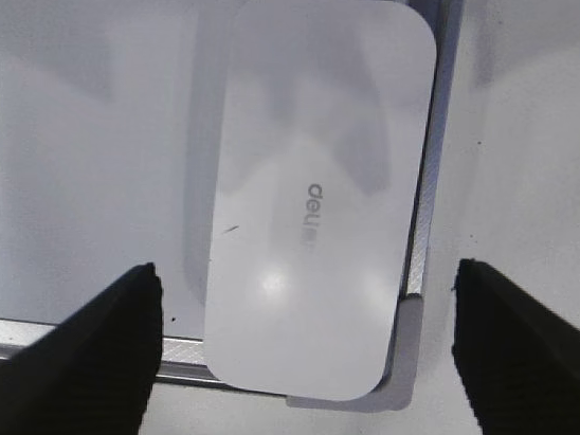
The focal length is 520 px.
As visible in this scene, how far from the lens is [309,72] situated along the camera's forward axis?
0.528 feet

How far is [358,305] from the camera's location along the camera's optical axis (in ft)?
0.569

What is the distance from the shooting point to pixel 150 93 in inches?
7.79

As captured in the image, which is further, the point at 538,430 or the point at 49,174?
the point at 49,174

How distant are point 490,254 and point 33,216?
0.183 m

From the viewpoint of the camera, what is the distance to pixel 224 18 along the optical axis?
0.188 meters

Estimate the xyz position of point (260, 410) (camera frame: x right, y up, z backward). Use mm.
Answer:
(-12, -84, -234)

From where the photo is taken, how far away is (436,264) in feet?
0.691

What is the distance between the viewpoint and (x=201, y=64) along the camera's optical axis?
19.3 centimetres

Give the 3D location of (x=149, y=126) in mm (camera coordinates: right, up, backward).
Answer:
(-54, 35, -201)

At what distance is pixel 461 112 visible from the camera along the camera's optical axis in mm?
193

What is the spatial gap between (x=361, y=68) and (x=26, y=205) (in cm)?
14.4

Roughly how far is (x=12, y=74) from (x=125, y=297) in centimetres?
14.2

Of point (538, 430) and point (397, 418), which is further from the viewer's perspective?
point (397, 418)

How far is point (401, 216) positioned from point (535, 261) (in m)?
0.077

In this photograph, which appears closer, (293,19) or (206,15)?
(293,19)

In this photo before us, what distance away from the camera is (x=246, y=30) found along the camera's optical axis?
0.531 ft

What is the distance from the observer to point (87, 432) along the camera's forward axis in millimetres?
86

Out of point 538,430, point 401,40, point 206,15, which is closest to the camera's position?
point 538,430

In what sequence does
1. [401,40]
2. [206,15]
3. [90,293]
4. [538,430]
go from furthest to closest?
1. [90,293]
2. [206,15]
3. [401,40]
4. [538,430]

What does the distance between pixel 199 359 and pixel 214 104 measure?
0.103m

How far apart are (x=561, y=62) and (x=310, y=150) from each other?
0.102 meters

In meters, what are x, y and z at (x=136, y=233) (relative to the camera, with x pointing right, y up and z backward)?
(-0.061, -0.006, -0.212)
